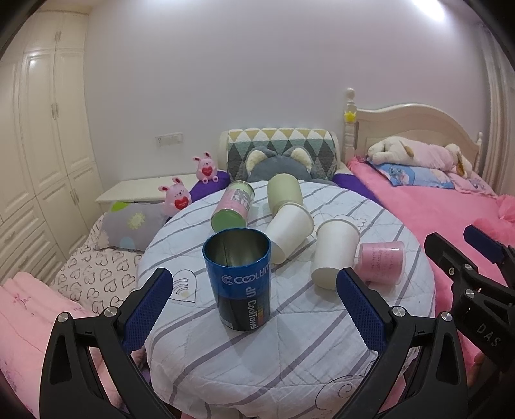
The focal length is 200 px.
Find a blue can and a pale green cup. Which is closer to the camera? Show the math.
Blue can: at (237, 255), depth ≈ 22.1 cm
Pale green cup: at (283, 188), depth ≈ 40.8 cm
Compare the depths: 22.1 < 40.8
Answer: blue can
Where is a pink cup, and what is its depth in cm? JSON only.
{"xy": [379, 264], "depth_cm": 22.5}
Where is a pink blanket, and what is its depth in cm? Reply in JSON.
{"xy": [412, 204], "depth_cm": 70.6}
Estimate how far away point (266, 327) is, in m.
0.212
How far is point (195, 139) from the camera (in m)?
1.327
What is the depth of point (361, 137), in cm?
115.3
